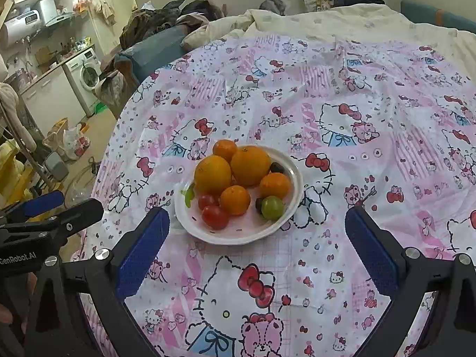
[request] Tell me if the green grape would slide into a 7cm opening without touching the sides. (Y/N)
[reply] Y
[request] What distance is the green grape from the camera at?
[reply] About 27.5cm
[request] Depth to the white plate, please.
[reply] About 27.0cm
